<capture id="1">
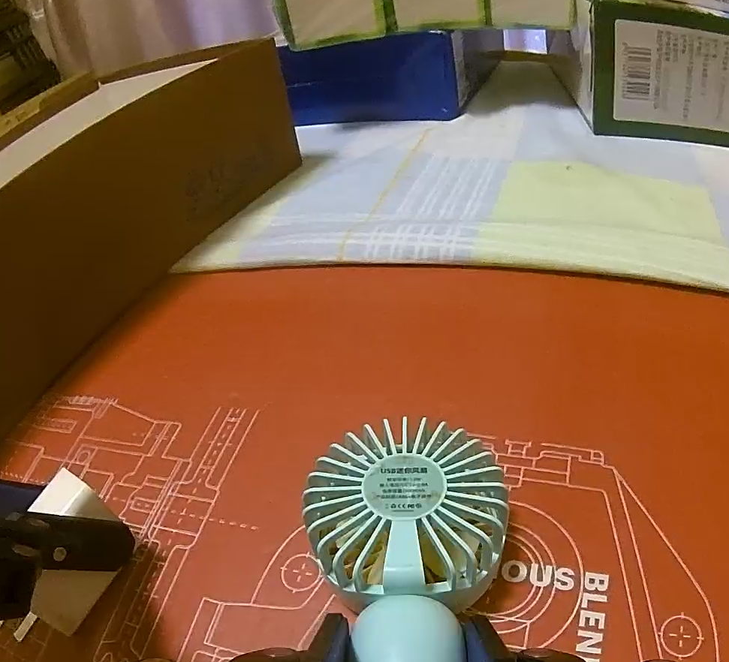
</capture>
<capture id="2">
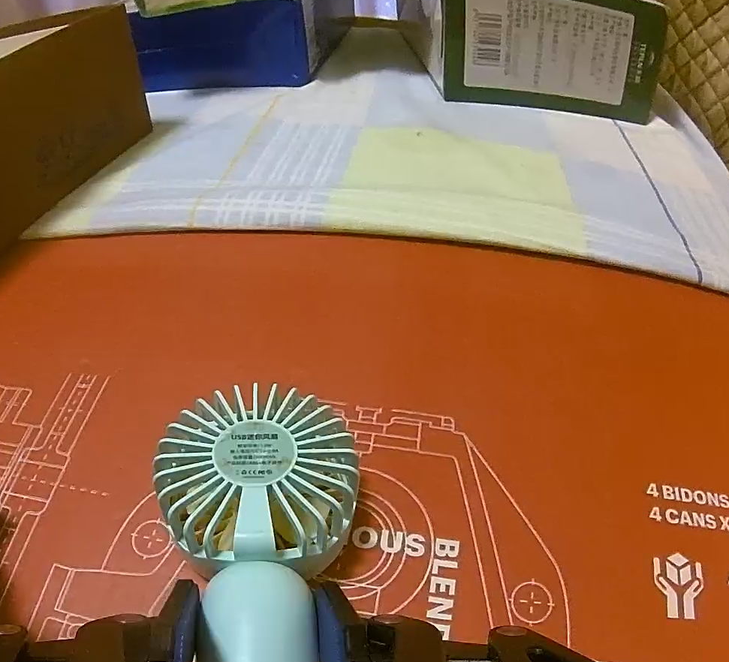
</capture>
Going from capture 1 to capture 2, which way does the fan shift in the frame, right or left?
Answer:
left
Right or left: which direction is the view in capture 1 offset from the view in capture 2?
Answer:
left
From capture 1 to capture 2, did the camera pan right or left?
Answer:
right
